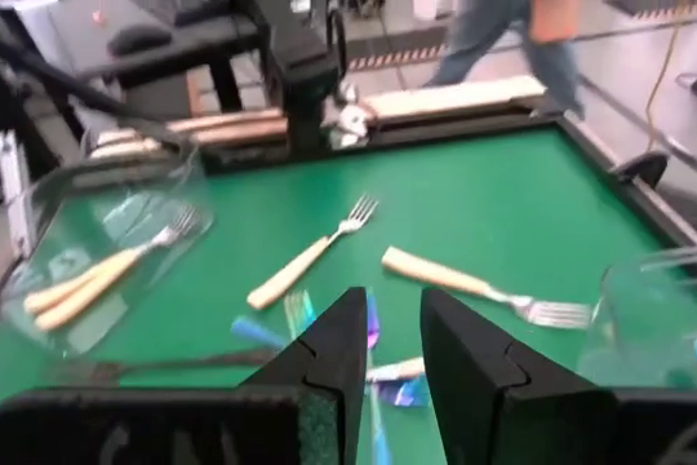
<question>What's the camera's distance to the tan-handled fork seen at x=274, y=288?</question>
<answer>0.439 m or so.</answer>
